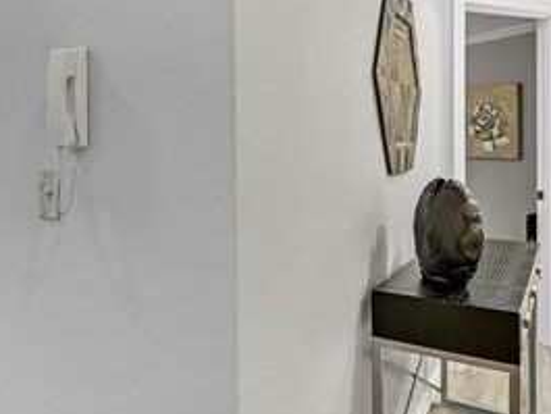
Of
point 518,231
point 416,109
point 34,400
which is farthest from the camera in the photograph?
point 518,231

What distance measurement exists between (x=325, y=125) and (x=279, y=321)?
55cm

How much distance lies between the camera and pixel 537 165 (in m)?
3.97

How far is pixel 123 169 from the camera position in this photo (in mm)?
1165

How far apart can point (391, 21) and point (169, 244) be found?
1434 millimetres

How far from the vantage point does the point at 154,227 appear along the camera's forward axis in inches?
45.2

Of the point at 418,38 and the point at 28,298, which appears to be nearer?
the point at 28,298

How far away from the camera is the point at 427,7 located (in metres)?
2.83

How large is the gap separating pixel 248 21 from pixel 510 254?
1.95 metres

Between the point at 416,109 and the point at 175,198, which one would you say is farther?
the point at 416,109

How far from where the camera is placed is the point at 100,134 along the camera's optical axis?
3.87 ft

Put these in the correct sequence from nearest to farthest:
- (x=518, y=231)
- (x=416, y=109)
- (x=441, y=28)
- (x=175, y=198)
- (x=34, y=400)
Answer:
1. (x=175, y=198)
2. (x=34, y=400)
3. (x=416, y=109)
4. (x=441, y=28)
5. (x=518, y=231)

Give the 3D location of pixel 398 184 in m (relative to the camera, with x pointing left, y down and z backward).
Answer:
(-0.46, -0.11, -2.45)

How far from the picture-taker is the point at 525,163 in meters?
4.45

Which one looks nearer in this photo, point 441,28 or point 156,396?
point 156,396

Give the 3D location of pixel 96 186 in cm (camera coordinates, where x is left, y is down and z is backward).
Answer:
(39, -5, -120)

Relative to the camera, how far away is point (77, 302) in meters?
1.25

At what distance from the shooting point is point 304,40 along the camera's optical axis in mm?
1394

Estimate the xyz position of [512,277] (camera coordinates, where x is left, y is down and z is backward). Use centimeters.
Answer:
(-79, 23, -224)

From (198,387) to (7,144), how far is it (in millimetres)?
723

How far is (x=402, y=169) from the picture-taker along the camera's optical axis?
2.43 metres

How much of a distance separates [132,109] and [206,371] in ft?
1.76

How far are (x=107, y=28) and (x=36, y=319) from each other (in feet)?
2.30
